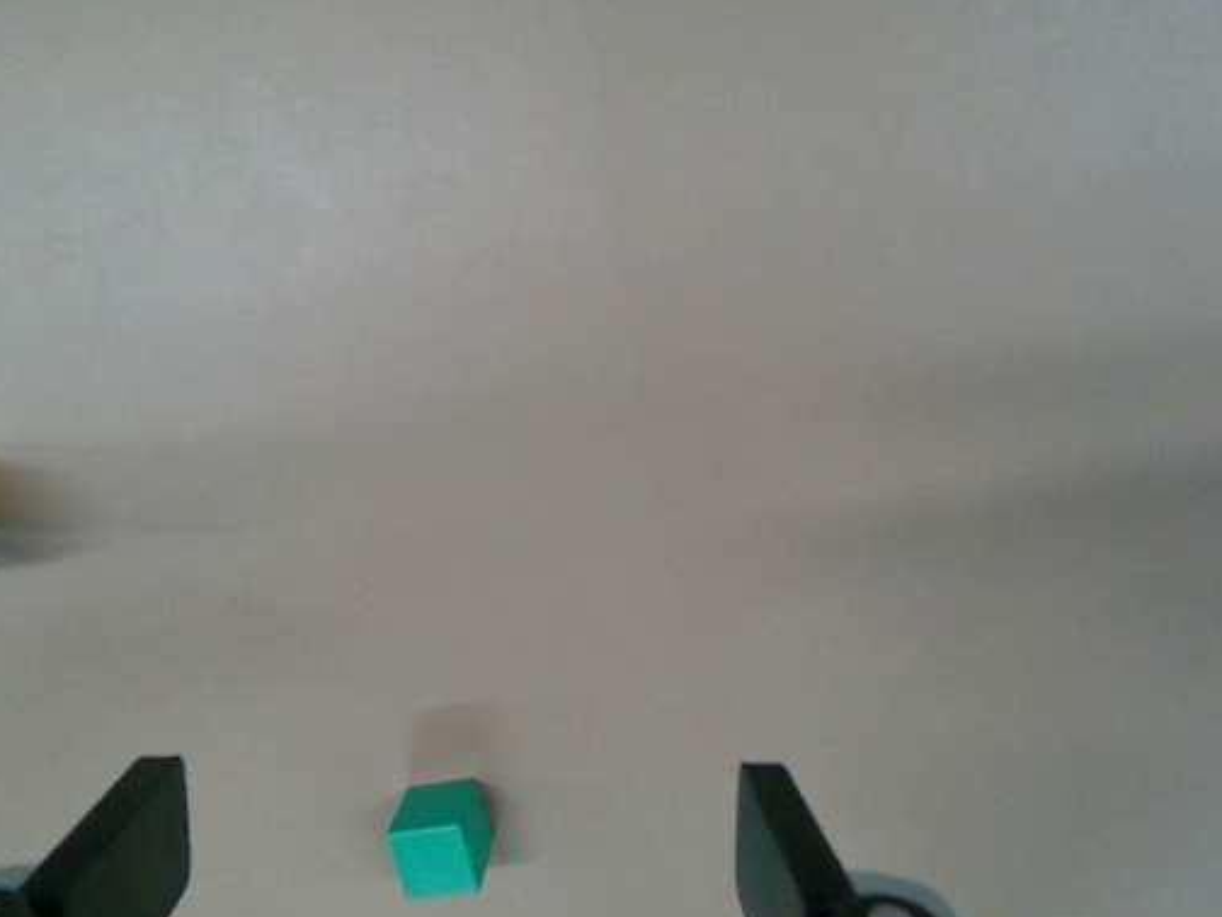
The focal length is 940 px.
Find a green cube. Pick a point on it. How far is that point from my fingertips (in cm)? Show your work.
Where the fingertips would meet: at (472, 787), depth ≈ 16.4 cm
Green cube: at (440, 830), depth ≈ 56.5 cm
Ahead = object depth − fingertip depth = 56.5 − 16.4 = 40.1 cm
Right of the fingertips ≈ -4.6 cm
Down from the fingertips ≈ 17.3 cm
Total distance = √(ahead² + right² + down²) = √(40.1² + (-4.6)² + 17.3²) = 43.9 cm
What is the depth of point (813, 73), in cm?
48.3
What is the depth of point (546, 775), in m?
0.598
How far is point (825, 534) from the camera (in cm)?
53.7
